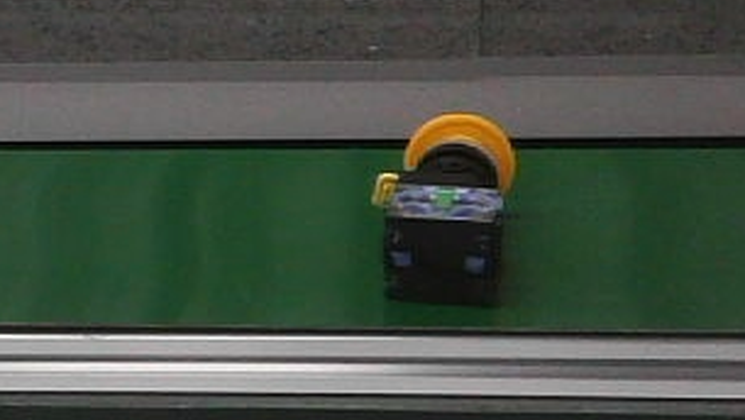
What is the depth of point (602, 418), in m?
0.429
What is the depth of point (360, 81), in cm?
68.5
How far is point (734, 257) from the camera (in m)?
0.390
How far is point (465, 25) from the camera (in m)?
0.646
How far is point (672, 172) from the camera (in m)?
0.461
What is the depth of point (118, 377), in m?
0.368
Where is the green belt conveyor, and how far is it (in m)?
(179, 272), 0.391 m
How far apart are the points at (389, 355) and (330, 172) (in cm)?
12.6
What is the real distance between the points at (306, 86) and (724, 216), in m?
0.310
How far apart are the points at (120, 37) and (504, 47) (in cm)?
21.0
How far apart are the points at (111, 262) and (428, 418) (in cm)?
12.7
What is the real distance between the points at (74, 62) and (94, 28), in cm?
3.3
